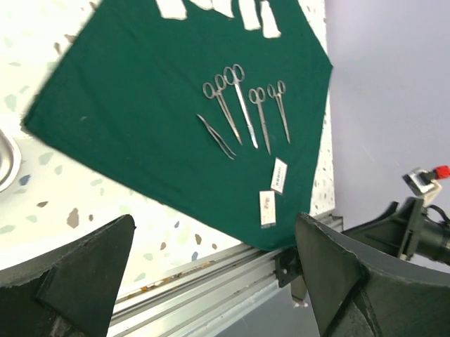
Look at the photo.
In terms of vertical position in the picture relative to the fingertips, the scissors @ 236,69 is further up.
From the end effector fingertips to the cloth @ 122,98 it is 24.4 cm.
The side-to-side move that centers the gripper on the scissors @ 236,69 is 2.4 cm to the right.
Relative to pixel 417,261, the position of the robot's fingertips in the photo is higher.
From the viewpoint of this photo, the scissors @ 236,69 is 49.5 cm away.
